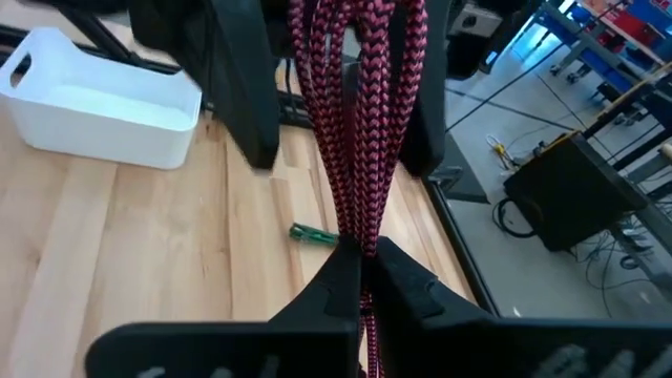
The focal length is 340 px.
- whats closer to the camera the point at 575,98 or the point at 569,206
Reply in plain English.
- It's the point at 569,206.
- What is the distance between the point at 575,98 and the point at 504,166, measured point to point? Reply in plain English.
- It's about 2.12m.
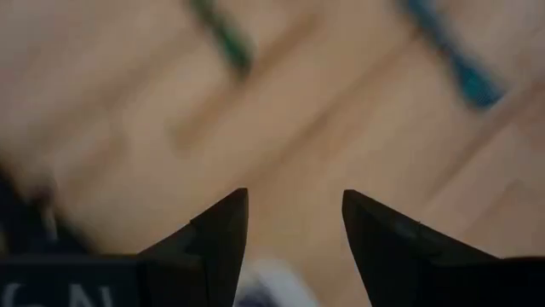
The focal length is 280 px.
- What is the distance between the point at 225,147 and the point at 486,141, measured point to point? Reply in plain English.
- It's about 0.29m.
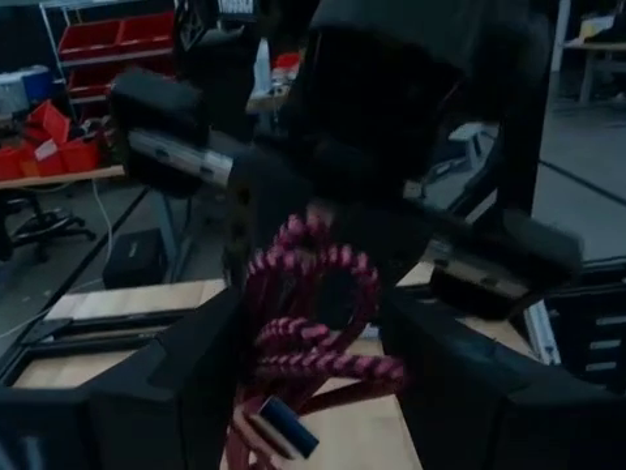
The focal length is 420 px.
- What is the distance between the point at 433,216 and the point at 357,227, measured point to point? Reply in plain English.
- It's about 0.03m.
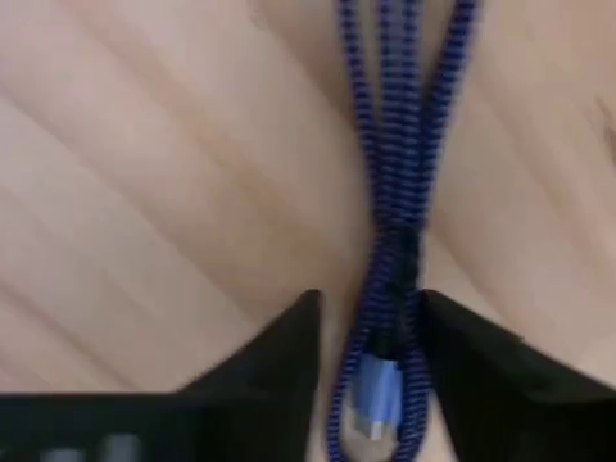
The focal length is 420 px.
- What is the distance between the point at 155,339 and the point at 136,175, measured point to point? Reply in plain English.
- It's about 0.04m.
